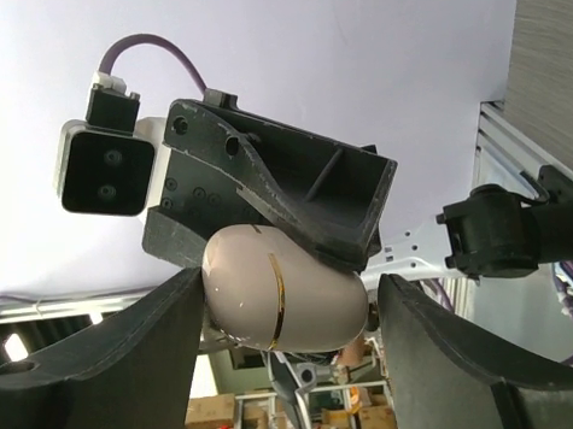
The estimated depth of the case at pixel (285, 289) from the camera is 5 in.
In camera coordinates, the spot at pixel (487, 365) has a depth of 3 in.
The spot at pixel (183, 228) and the spot at pixel (120, 321) sit about 4 in from each other.
